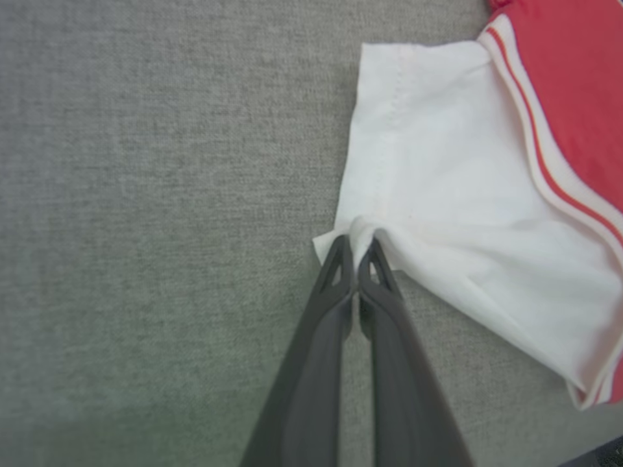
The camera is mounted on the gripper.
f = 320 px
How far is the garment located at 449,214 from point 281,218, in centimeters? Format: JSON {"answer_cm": 5.8}
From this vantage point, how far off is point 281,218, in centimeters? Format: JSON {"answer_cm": 10.2}
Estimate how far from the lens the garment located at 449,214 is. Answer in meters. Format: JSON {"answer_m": 0.108}
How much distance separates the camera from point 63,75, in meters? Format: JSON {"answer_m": 0.091}
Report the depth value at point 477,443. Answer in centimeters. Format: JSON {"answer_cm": 12.2}
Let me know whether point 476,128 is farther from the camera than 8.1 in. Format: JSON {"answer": false}
